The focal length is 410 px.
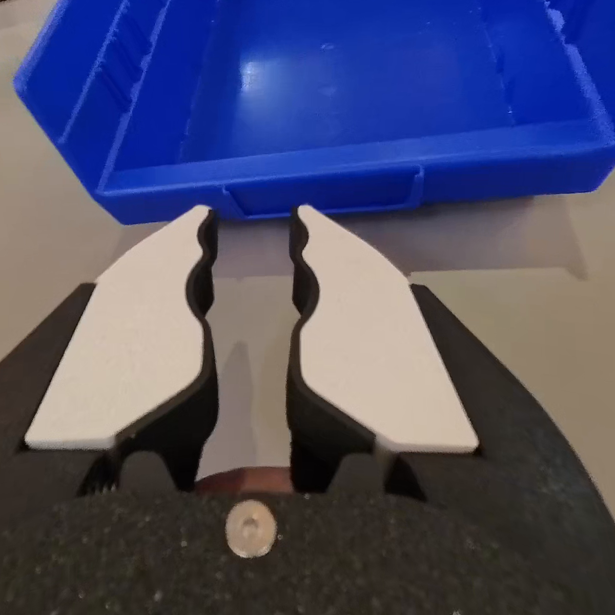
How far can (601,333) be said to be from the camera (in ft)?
0.563

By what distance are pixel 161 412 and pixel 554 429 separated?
2.44 inches

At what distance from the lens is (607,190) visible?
19.2 centimetres

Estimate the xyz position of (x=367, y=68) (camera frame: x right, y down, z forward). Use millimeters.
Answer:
(36, -149, 241)

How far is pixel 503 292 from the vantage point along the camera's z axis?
7.17 inches

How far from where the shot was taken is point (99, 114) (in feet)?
0.551

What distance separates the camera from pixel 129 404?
67 mm

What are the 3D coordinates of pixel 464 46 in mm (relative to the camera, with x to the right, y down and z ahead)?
(91, -155, 234)

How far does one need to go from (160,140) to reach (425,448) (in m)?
0.212

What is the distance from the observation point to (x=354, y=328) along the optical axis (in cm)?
8.6

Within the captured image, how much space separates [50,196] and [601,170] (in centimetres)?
28.6

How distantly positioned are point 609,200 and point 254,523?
20.4cm

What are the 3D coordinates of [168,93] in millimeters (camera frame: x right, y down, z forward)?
(-84, -129, 222)

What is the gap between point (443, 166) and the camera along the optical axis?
150mm

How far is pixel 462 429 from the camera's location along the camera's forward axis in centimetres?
7.2

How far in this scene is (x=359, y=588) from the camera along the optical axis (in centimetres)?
5.1

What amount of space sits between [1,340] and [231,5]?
294mm
